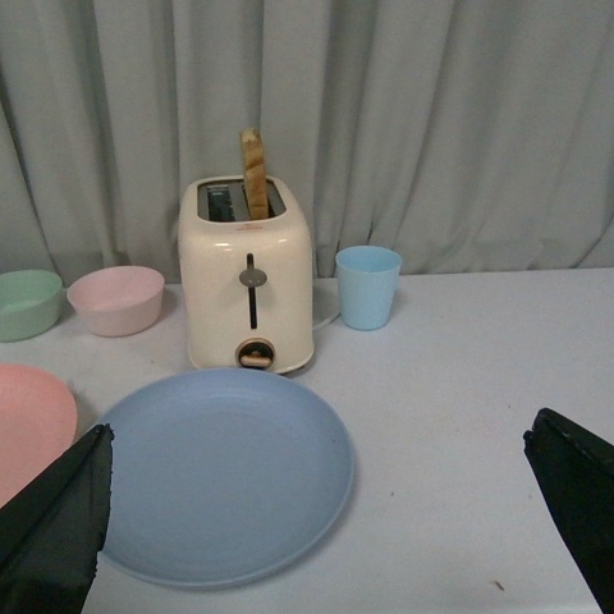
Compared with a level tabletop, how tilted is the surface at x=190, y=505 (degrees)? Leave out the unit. 1
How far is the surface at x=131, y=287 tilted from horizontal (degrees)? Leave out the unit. 64
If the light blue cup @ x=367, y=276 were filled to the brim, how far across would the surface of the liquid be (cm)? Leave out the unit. 7.3
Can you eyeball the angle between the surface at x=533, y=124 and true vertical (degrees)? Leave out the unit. 4
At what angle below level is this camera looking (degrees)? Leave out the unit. 30
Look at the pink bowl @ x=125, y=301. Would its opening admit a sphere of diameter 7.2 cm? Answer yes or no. yes
